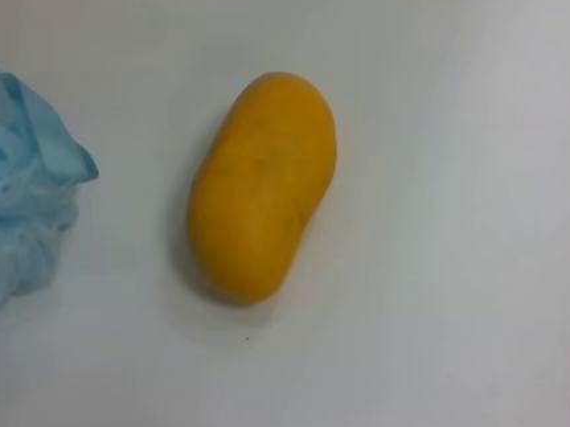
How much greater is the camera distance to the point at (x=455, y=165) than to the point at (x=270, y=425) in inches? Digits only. 2.5
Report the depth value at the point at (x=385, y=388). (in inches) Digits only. 12.8
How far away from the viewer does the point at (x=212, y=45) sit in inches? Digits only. 14.6
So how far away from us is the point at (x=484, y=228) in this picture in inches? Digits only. 14.2
